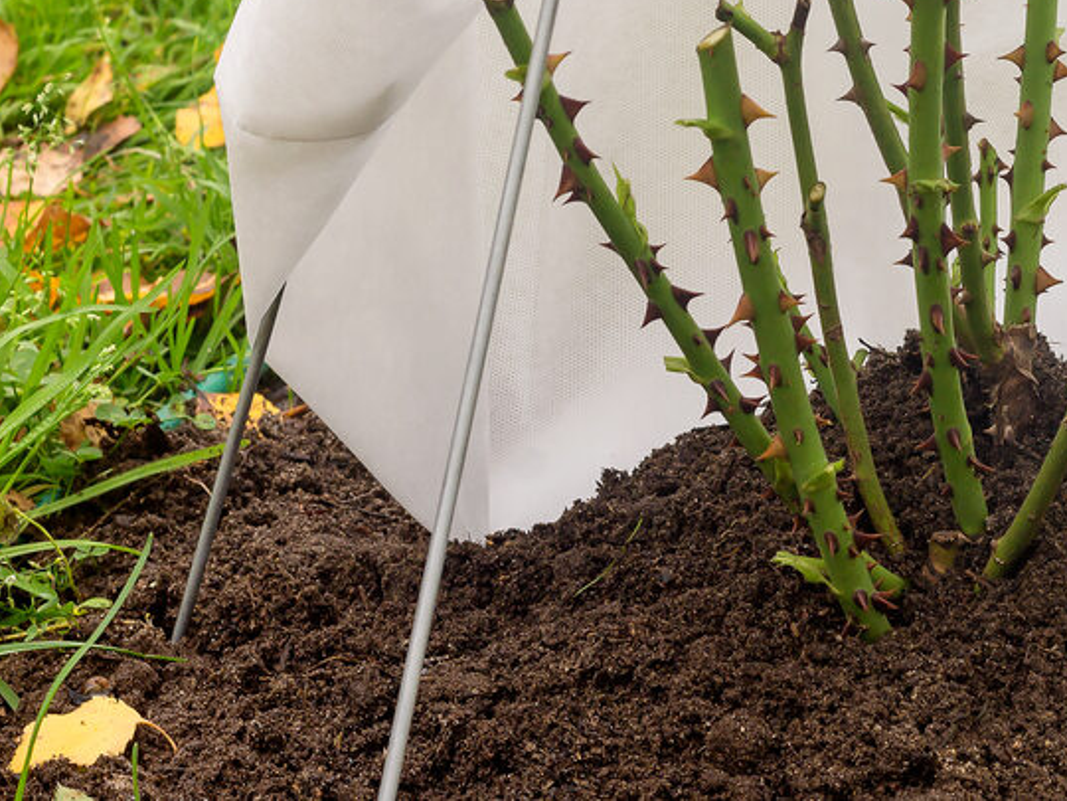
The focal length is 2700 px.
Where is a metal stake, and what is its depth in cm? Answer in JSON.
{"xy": [228, 465], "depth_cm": 111.2}
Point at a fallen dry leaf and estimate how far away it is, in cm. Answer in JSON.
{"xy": [80, 734], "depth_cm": 109.8}
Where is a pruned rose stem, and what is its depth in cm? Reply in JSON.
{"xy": [931, 214], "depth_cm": 109.2}
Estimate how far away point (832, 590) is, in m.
1.104
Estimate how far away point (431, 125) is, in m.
1.128
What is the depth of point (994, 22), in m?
1.321
